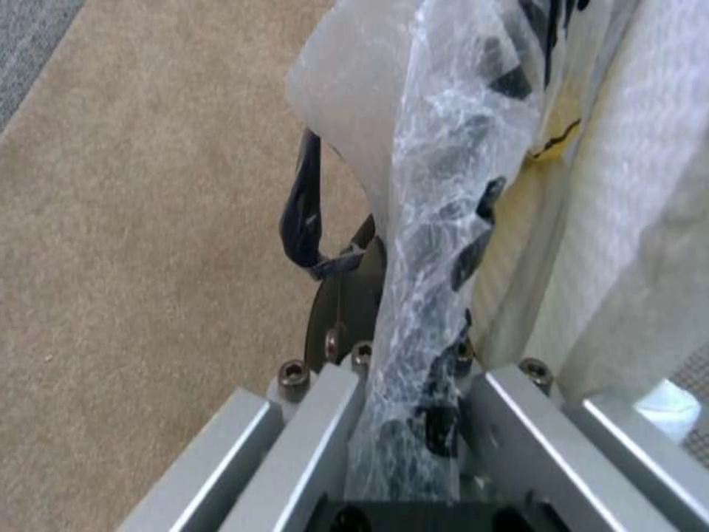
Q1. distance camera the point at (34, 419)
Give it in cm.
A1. 31.7 centimetres.

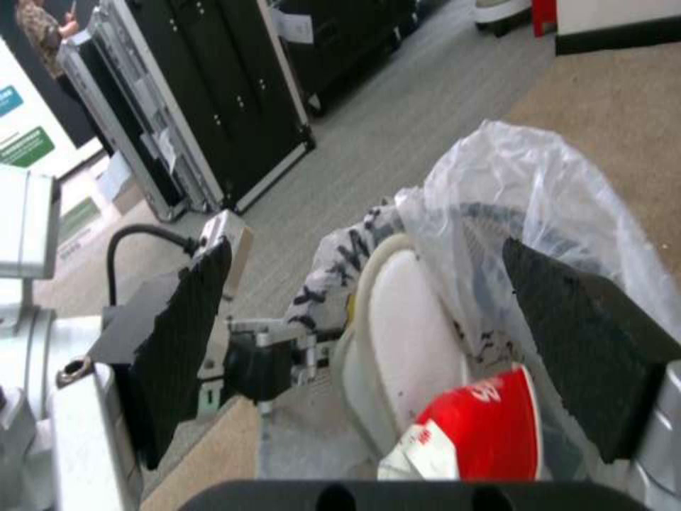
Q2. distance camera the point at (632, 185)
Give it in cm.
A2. 63.6 centimetres.

